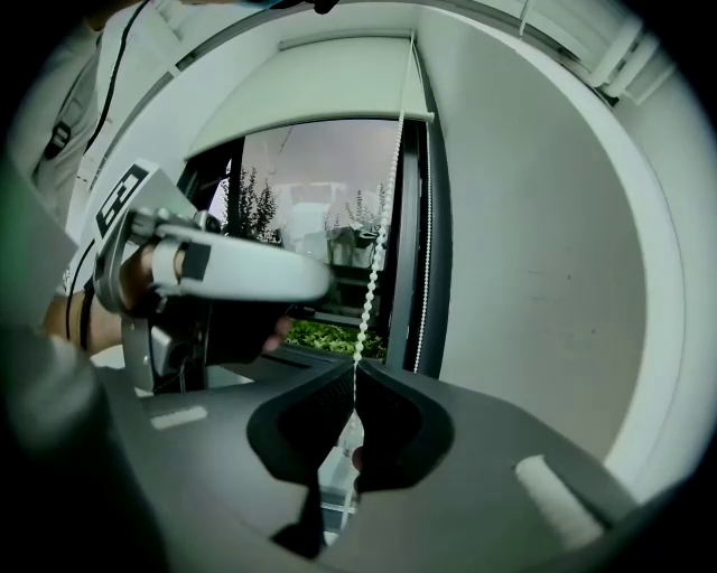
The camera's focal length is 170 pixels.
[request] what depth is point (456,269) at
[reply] About 230 mm
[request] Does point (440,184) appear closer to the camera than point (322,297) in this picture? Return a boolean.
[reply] False
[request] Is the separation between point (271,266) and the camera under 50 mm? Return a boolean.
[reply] False
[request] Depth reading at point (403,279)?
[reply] About 285 mm
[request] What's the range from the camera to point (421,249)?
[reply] About 304 mm
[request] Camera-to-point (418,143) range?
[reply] About 315 mm
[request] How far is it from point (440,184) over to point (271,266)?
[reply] About 311 mm
